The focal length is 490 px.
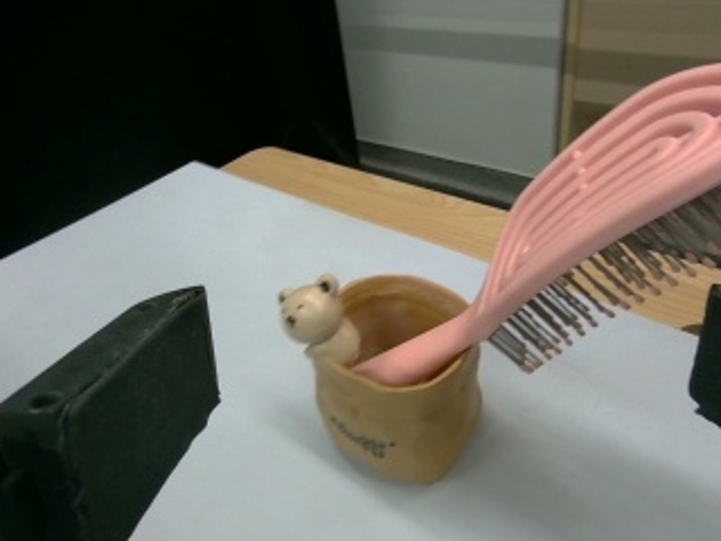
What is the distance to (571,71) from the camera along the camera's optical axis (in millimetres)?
1230

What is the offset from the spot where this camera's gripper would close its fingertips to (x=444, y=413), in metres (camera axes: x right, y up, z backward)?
(0.017, -0.055, -0.097)

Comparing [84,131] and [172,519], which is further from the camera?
[84,131]

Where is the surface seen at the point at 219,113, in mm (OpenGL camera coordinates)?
(-405, 457, -1468)

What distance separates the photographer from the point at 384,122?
168.0cm

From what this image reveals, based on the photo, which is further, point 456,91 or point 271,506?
point 456,91

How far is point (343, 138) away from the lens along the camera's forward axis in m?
1.599

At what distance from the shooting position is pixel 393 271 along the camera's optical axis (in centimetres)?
37.4

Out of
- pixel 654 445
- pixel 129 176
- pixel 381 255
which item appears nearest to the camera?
pixel 654 445

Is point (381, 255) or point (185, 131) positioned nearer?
point (381, 255)

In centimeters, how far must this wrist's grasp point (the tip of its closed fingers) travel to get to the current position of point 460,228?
33.3

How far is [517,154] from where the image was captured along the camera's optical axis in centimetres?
143.1

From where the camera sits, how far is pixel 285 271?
1.304 ft

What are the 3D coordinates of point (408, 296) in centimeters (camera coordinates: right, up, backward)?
(2.5, -1.3, -24.8)

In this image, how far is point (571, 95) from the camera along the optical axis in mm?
1267

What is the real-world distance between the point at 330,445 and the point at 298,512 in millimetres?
38

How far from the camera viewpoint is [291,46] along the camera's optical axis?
4.648 ft

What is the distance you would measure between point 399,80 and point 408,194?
1162 mm

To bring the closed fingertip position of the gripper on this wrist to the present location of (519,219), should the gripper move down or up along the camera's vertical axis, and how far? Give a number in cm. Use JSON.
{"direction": "up", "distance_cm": 2.6}

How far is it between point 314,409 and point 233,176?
33.7 centimetres

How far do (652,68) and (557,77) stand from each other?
22.5cm

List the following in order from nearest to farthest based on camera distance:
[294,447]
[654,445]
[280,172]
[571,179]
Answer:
[571,179] → [654,445] → [294,447] → [280,172]

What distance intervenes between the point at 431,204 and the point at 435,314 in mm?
253

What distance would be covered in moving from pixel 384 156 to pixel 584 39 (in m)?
0.775

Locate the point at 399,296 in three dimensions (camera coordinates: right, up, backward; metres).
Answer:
(0.021, -0.013, -0.251)

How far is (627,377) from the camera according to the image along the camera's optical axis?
10.32 inches

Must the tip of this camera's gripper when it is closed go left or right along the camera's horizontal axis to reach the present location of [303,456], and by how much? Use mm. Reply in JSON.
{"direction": "left", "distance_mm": 49}
